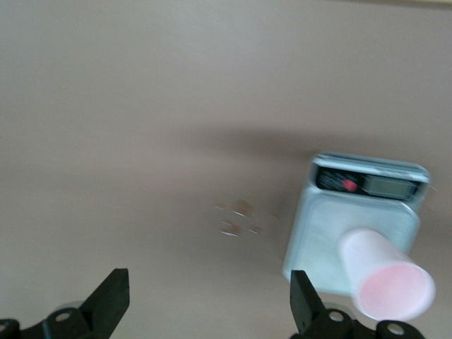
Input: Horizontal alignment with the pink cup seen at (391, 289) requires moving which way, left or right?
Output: Right
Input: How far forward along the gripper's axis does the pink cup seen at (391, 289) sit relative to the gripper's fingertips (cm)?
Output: Around 11.5 centimetres
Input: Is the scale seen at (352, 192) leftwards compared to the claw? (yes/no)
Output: No
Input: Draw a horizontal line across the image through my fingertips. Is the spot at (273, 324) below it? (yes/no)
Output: Yes
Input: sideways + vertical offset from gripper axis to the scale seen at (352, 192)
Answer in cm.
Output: Right: 16.8 centimetres, up: 2.0 centimetres
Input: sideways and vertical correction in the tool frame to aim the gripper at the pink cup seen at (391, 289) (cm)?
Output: Right: 18.1 centimetres, down: 7.0 centimetres
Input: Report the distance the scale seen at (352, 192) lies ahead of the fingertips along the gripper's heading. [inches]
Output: Around 7.4 inches
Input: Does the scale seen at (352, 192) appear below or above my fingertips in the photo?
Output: Above
